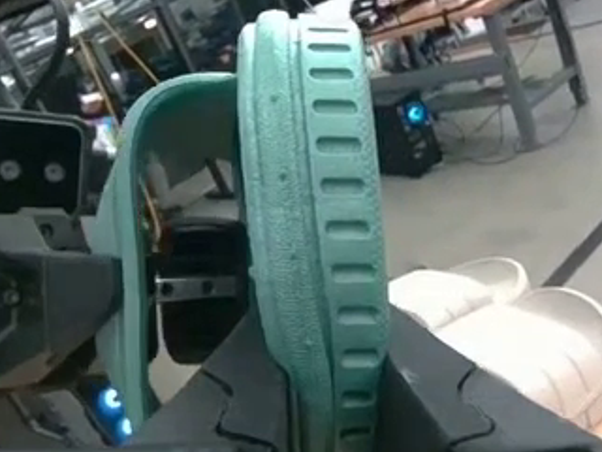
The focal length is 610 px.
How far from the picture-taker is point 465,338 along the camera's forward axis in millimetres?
405

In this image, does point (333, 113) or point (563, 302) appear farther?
point (563, 302)

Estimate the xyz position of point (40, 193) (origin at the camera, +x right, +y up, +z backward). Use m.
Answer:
(-0.111, 0.014, -0.254)

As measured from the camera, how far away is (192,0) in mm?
4811

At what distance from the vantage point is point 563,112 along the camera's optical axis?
364.0cm

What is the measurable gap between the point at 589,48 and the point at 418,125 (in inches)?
69.51

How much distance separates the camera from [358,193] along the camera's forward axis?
82 millimetres

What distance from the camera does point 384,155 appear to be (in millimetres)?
3810

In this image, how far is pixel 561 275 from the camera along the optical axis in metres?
2.30

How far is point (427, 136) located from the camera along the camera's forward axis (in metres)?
3.69

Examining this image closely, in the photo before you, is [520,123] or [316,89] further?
[520,123]

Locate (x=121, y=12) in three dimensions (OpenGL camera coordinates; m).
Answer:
(-1.393, 1.654, -4.631)

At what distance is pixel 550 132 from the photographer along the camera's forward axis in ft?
11.31

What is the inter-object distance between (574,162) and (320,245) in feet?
10.69

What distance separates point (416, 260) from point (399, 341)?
280.3 centimetres

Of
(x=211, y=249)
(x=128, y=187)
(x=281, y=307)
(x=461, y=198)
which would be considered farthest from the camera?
(x=461, y=198)

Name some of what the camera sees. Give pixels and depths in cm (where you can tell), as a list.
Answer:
- strap [168,130]
- pale slides [501,328]: 40.8 cm

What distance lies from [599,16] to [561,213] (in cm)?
294.4
